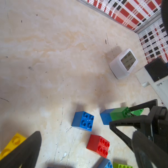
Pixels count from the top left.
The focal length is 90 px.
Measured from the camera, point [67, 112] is 9 inches away.
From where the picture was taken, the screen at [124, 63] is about 13 inches away.
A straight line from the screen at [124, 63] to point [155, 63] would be 8 inches long.
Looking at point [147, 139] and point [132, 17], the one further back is point [132, 17].
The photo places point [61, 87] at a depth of 9 inches.
